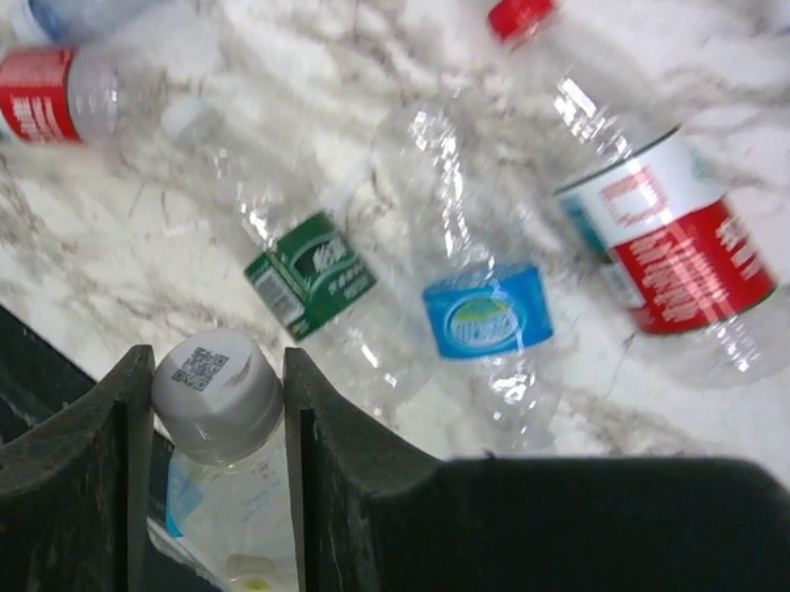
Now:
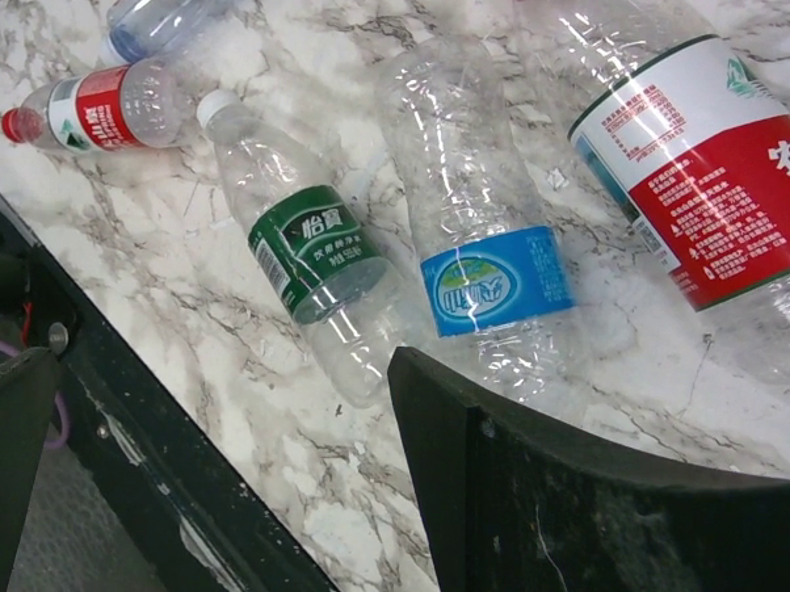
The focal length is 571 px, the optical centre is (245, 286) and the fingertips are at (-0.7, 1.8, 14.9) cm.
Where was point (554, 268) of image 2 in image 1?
[544, 303]
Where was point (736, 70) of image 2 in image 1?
[695, 159]
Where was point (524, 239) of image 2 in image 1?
[525, 281]
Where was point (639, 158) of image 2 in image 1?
[627, 225]
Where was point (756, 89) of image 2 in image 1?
[708, 176]
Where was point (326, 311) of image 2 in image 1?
[346, 340]
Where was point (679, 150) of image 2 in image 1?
[659, 223]
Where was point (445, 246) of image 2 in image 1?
[450, 279]
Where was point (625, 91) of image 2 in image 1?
[622, 169]
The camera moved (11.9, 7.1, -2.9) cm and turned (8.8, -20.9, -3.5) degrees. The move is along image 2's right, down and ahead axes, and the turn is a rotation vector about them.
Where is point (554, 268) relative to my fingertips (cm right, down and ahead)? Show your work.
Same point in image 1: (544, 303)
Lens distortion: small
Without the rotation = (544, 303) rotated by (-8.8, 20.9, 3.5) degrees = (899, 448)
Parallax in x = 899 − 554 = 345 px
Pixels from centre = 899 − 245 = 654 px
Depth = (focal length × move right − pixels from centre × move ahead) ÷ parallax = (571 × 11.9 − 654 × (-2.9)) ÷ 345 = (6794.9 − (-1896.6)) ÷ 345 = 8691.5 ÷ 345 = 25.2 cm
Right of the camera ≈ 13.8 cm
Down from the camera ≈ -0.8 cm
Offset = (right, down, depth) − fingertips = (13.8, -0.8, 25.2) − (-0.7, 1.8, 14.9) = (14.5, -2.6, 10.3) cm
If I closed now, would that point be between the fingertips? no
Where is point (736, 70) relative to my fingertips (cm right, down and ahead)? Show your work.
Same point in image 1: (695, 159)
Lens distortion: small
Without the rotation = (695, 159) rotated by (-8.8, 20.9, 3.5) degrees = (1186, 257)
Parallax in x = 1186 − 736 = 450 px
Pixels from centre = 1186 − 245 = 941 px
Depth = (focal length × move right − pixels from centre × move ahead) ÷ parallax = (571 × 11.9 − 941 × (-2.9)) ÷ 450 = (6794.9 − (-2728.9)) ÷ 450 = 9523.8 ÷ 450 = 21.2 cm
Right of the camera ≈ 18.5 cm
Down from the camera ≈ -8.1 cm
Offset = (right, down, depth) − fingertips = (18.5, -8.1, 21.2) − (-0.7, 1.8, 14.9) = (19.2, -9.9, 6.3) cm
If I closed now, would that point be between the fingertips? no
